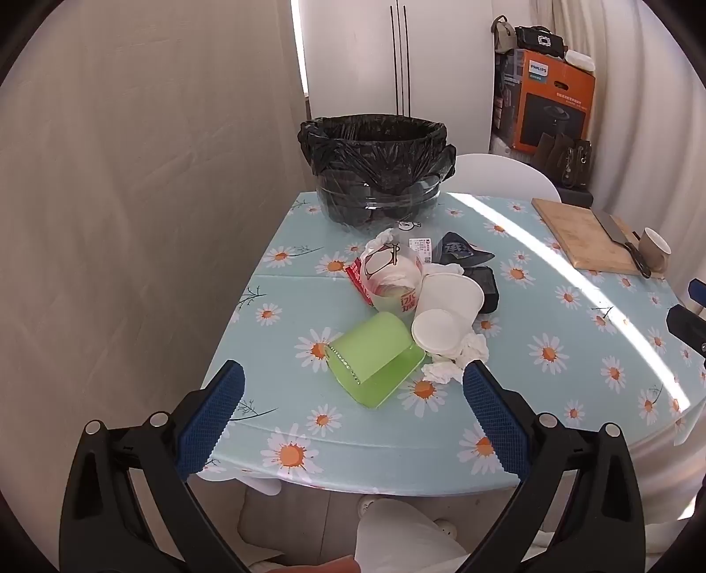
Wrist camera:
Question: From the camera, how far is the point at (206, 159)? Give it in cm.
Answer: 54.8 centimetres

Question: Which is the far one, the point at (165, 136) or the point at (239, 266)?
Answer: the point at (239, 266)

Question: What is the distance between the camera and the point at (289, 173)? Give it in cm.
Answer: 107.5 centimetres

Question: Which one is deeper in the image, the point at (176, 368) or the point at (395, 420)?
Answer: the point at (176, 368)

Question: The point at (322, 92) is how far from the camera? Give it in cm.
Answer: 117.3 centimetres

